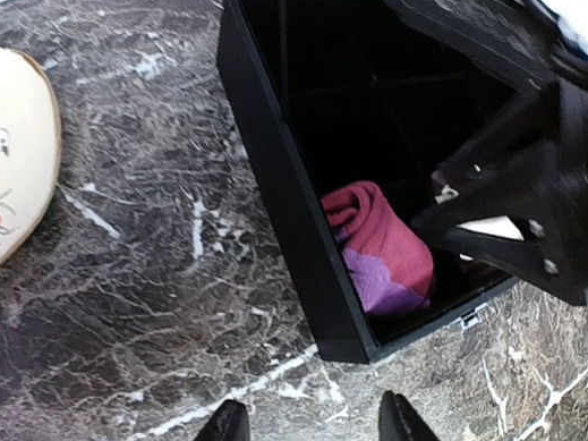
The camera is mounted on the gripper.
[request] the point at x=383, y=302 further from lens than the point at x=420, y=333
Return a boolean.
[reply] True
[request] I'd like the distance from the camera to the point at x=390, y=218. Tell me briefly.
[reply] I'd estimate 212 mm.
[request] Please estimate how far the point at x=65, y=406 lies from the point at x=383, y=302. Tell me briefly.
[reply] Around 205 mm, point to point.
